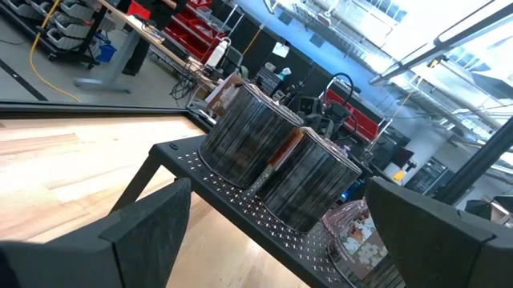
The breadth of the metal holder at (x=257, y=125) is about 66 millimeters.
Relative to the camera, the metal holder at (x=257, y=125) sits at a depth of 256 millimeters.
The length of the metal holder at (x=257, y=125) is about 94 millimeters.
